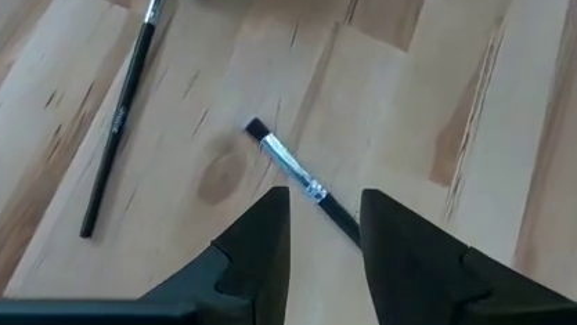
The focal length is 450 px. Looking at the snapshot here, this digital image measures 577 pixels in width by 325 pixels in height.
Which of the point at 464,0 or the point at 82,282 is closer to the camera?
the point at 82,282

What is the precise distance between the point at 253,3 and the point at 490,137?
146mm

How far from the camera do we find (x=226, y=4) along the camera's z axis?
22.8 cm

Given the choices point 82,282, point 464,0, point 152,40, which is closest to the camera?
point 82,282

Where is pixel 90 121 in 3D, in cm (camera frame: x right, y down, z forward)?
(-9.2, -1.9, 20.8)

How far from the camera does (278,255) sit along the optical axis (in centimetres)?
7.6

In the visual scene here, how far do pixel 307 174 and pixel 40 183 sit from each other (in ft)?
0.396

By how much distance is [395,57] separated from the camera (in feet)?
0.787

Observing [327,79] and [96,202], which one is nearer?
[96,202]

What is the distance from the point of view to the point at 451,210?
231 mm

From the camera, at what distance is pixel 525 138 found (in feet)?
0.804

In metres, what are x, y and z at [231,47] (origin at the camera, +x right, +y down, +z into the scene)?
(-0.029, -0.059, 0.225)

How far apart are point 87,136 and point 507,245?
0.215 m

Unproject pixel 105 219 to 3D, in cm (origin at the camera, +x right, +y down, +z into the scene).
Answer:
(-8.2, 2.5, 20.2)

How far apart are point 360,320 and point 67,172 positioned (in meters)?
0.151

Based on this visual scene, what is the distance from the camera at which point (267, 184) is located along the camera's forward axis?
21.7cm

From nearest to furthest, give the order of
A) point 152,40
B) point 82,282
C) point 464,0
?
point 82,282
point 152,40
point 464,0

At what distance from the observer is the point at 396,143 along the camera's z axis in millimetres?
232

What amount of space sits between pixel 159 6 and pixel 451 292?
20.6 centimetres

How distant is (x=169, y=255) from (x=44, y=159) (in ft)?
0.232

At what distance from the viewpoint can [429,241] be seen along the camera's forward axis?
78 millimetres

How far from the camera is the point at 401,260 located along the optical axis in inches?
3.12
